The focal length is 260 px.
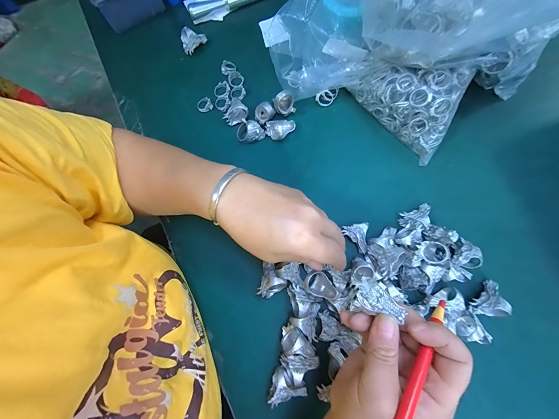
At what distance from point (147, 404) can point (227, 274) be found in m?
0.136

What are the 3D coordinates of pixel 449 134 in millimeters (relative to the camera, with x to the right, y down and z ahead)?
(227, -101, 343)

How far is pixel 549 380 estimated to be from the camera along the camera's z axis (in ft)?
0.886

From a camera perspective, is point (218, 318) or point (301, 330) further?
point (218, 318)

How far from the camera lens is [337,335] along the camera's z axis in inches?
10.57

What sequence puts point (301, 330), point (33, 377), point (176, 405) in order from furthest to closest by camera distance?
point (301, 330)
point (176, 405)
point (33, 377)

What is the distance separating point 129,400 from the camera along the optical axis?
0.172 metres

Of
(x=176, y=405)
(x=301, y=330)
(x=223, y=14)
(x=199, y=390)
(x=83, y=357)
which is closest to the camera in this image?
(x=83, y=357)

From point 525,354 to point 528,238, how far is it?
0.127 meters

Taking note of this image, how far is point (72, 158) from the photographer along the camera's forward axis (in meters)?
0.185

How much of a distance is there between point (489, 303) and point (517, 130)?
0.773 ft

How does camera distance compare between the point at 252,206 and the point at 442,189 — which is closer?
the point at 252,206

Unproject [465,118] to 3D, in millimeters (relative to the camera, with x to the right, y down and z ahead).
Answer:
(253, -123, 351)

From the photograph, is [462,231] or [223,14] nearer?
[462,231]

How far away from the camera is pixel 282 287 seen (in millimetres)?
293

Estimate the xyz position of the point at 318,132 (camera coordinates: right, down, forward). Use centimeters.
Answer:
(5.3, -10.5, 35.1)

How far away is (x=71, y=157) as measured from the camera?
0.184 m

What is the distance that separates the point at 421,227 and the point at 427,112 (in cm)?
13.3

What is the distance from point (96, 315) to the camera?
0.508 ft

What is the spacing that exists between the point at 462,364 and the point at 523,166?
29.3 cm

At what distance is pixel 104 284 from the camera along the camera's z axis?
17.3 centimetres

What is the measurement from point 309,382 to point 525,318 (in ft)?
0.800

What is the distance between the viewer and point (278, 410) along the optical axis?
266 mm
